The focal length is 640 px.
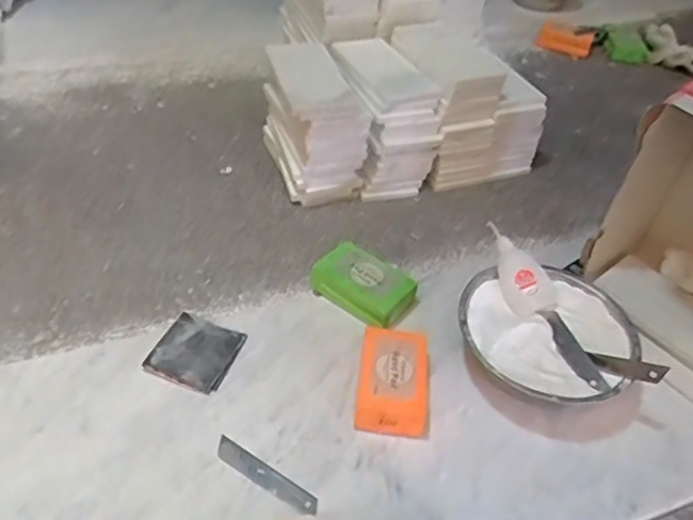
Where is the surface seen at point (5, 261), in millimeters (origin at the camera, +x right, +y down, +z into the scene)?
(-361, 2, 675)

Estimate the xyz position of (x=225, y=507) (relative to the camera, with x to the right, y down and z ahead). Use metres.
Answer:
(-0.092, 0.188, 0.484)

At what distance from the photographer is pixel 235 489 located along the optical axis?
0.498 metres

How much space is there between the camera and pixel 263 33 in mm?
1076

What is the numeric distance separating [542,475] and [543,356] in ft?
0.339

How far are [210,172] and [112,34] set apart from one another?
407 mm

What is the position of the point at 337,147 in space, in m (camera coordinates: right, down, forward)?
(-0.011, -0.131, 0.741)

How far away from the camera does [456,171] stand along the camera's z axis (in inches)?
32.40

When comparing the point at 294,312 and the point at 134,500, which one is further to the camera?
the point at 294,312

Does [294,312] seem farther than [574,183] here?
No

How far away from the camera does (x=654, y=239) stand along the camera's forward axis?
70.3 centimetres

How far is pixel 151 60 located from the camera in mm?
1009

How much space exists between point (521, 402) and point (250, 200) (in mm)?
401

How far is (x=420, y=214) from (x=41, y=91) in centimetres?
57.2

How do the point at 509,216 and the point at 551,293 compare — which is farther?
the point at 509,216

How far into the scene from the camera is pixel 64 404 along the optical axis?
1.784 feet

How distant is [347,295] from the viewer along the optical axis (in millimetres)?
630

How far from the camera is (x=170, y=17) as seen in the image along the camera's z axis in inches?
43.23

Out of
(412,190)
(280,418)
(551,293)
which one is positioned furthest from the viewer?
(412,190)

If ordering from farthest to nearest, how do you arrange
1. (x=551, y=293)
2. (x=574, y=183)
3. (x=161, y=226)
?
(x=574, y=183), (x=161, y=226), (x=551, y=293)

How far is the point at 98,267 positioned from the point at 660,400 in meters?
0.576

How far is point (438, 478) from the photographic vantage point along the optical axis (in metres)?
0.524

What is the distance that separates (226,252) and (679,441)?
48.6 cm
